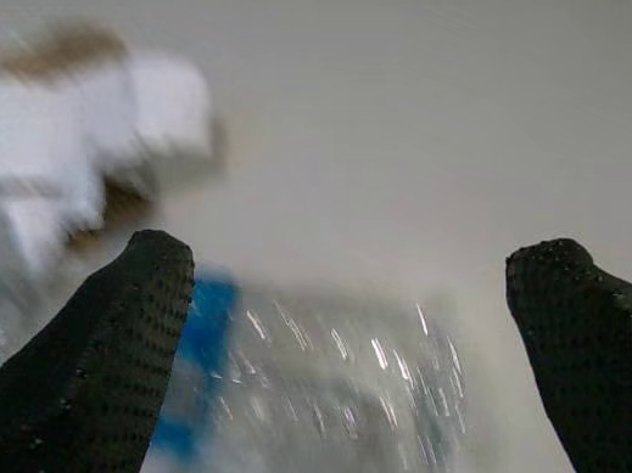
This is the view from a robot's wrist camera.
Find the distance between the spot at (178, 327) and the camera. 9.4 centimeters
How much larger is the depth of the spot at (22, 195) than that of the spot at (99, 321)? 9.2 centimeters
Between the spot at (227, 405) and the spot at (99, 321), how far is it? 9.6 centimeters
